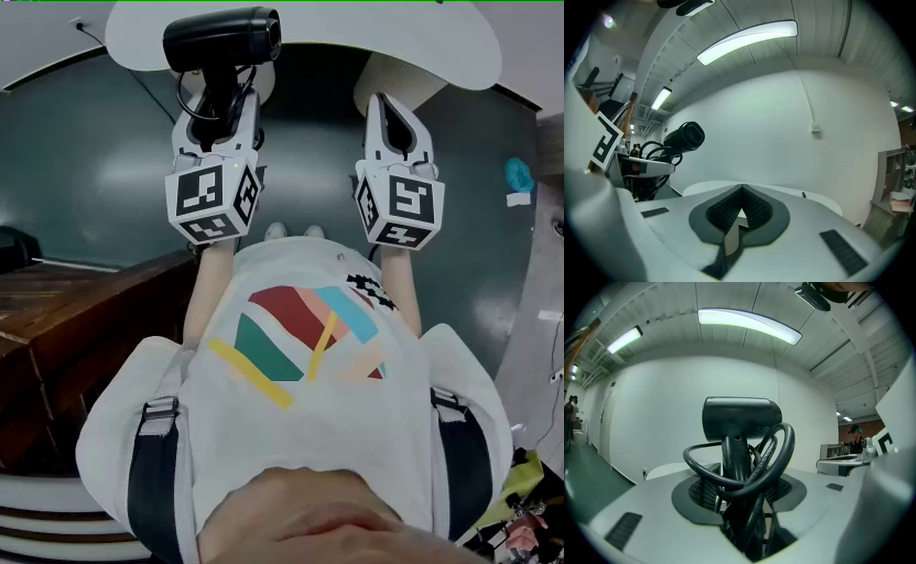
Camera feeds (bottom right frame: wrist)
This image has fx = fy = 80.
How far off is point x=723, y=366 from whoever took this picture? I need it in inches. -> I'd estimate 41.7 inches.
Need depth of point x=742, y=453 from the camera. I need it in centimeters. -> Maybe 9.9 centimeters.
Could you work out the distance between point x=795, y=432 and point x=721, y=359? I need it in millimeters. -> That's roughly 1566 millimeters.
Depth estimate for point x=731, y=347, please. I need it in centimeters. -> Roughly 113.7 centimeters.
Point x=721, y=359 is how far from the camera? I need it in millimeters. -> About 1071 millimeters from the camera.
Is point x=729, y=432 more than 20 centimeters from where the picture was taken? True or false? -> false
